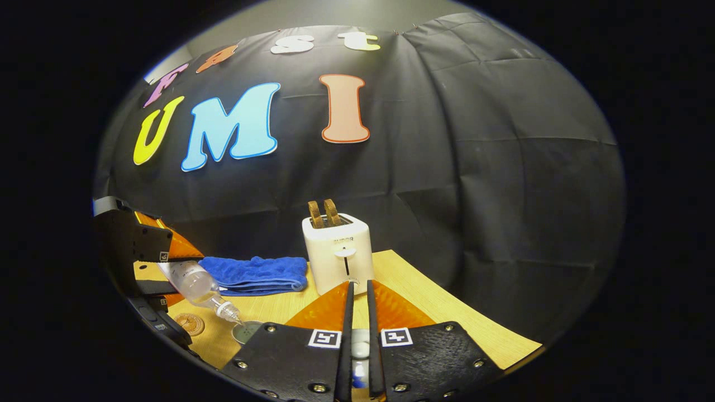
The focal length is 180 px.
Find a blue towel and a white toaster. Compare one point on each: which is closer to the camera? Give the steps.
Blue towel: at (259, 277), depth: about 35.1 cm
White toaster: at (338, 246), depth: about 30.0 cm
Comparison: 30.0 < 35.1
Closer to the camera: white toaster
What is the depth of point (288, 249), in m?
0.501
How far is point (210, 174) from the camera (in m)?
0.391
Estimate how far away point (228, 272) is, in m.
0.351
